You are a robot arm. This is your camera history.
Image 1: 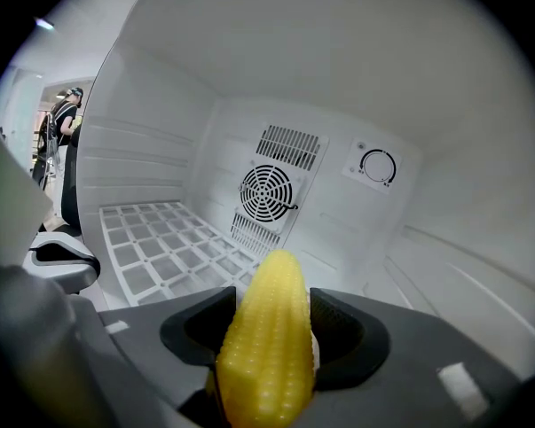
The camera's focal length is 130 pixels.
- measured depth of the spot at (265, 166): 19.9 centimeters
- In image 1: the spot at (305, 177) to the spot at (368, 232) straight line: 11.4 centimeters
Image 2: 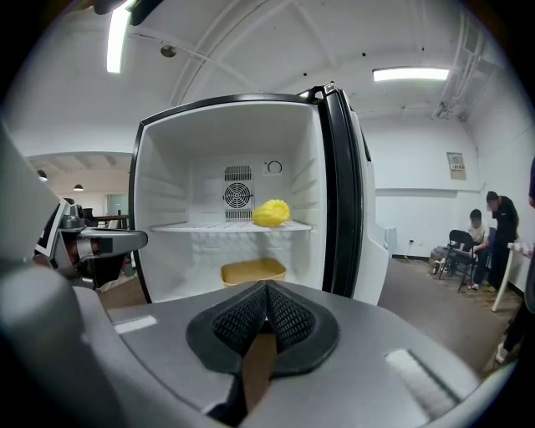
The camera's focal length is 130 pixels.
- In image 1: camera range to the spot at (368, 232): 14.8 centimeters
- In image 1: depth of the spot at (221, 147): 23.0 centimeters
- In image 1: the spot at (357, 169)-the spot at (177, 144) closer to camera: the spot at (357, 169)
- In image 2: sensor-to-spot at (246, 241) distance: 41.9 centimeters
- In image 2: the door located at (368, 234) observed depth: 16.8 centimeters
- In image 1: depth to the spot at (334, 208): 16.6 centimeters
